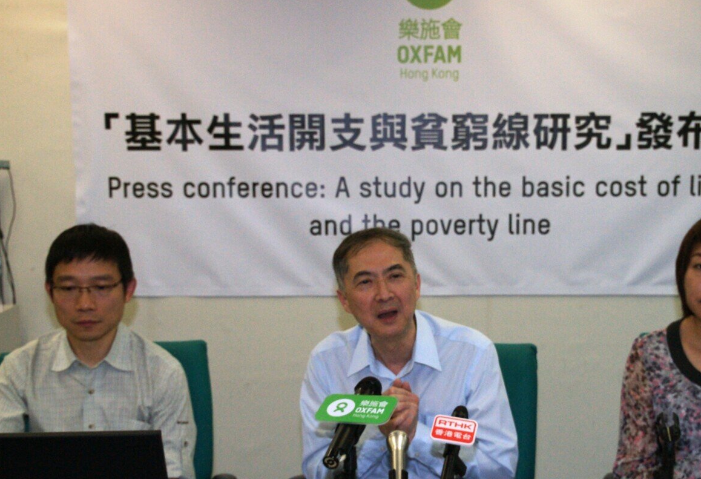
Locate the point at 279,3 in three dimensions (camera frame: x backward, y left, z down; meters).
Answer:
(-3.26, 0.27, -0.91)

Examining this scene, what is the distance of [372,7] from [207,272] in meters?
1.23

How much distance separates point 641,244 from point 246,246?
1562 millimetres

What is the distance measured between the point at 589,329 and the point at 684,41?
119 centimetres

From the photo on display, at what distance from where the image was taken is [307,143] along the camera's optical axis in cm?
328

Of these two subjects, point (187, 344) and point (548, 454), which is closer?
point (187, 344)

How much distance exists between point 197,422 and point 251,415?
3.38 ft

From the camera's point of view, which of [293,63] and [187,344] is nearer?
[187,344]

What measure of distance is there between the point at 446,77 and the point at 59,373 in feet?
5.89

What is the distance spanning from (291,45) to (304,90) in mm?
180

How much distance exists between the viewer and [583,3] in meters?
3.19

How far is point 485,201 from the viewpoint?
326 centimetres

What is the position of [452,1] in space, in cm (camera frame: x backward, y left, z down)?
(-321, -39, -92)

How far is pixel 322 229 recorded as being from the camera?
329 centimetres

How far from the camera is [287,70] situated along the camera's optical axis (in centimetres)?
327

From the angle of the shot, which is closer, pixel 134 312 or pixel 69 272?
pixel 69 272

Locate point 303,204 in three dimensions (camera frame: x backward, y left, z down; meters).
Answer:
(-3.29, 0.18, -0.14)

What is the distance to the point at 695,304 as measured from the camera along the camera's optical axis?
83.4 inches

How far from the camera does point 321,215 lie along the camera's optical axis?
10.8 feet

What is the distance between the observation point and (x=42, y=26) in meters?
3.36

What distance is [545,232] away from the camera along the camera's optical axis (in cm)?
325
